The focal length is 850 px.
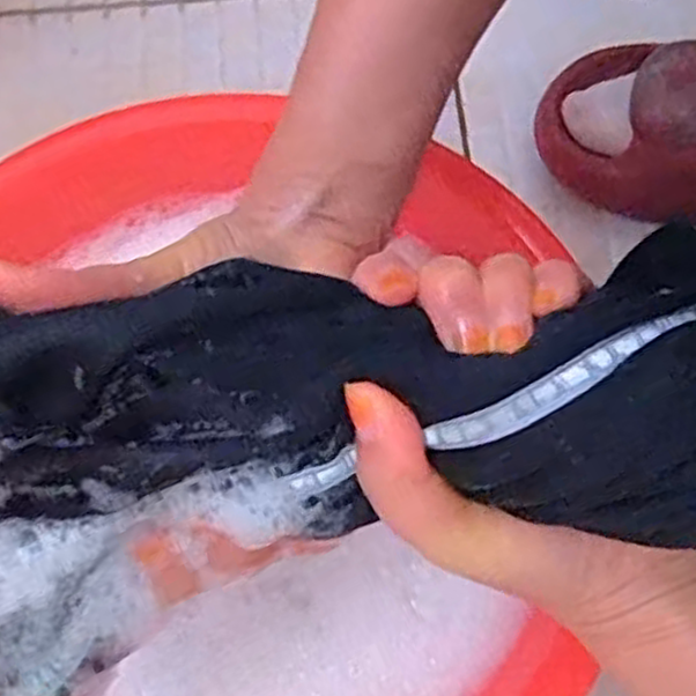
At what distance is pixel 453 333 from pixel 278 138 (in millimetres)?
121

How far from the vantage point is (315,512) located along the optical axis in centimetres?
23.6

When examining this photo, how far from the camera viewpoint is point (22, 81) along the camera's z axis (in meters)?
0.56

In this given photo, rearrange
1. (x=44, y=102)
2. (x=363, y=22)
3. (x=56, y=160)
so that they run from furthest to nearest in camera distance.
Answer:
(x=44, y=102), (x=56, y=160), (x=363, y=22)

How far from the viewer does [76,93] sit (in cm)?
55.8

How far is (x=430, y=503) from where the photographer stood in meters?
0.22

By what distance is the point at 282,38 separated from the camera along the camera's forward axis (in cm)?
57.5

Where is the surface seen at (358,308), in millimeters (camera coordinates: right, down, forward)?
(3, -11, 239)

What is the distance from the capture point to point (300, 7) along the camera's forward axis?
0.59 metres

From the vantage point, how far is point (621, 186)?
1.615 feet

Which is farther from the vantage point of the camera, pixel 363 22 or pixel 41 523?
pixel 363 22

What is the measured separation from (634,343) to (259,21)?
448 millimetres

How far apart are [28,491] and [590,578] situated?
0.16 meters

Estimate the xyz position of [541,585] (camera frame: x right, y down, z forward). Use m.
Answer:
(0.054, 0.067, 0.234)

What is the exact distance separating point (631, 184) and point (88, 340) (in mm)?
358

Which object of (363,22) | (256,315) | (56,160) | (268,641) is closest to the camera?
(256,315)

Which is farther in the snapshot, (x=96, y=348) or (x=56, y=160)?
(x=56, y=160)

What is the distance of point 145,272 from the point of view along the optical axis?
267mm

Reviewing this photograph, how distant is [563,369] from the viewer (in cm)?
20.7

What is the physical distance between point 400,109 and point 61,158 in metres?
0.19

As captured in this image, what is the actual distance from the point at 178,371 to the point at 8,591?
0.08m

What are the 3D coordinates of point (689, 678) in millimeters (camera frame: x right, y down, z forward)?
(94, 91, 228)
